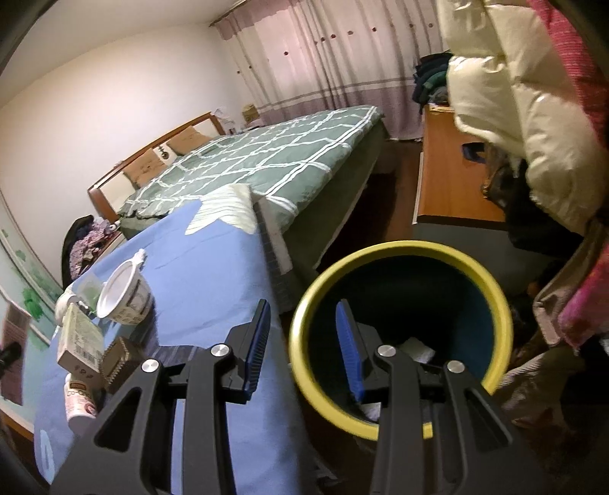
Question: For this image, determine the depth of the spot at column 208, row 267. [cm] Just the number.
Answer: 29.5

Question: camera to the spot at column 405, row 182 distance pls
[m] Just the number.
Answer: 1.861

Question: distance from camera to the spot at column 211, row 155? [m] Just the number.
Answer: 2.133

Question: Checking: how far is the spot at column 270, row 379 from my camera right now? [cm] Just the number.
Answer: 16.8

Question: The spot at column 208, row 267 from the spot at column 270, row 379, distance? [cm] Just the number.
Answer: 18.1

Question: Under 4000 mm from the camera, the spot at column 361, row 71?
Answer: yes

